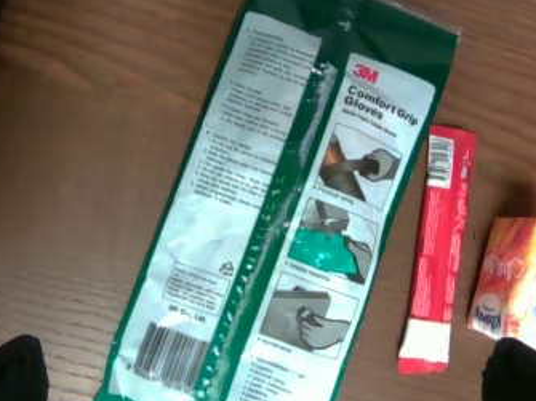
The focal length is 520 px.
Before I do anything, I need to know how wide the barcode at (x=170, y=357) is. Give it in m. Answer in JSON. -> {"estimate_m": 0.035}
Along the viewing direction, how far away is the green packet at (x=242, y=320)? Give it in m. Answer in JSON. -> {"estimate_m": 0.305}
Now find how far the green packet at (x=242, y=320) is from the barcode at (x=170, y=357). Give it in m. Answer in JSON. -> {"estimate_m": 0.046}
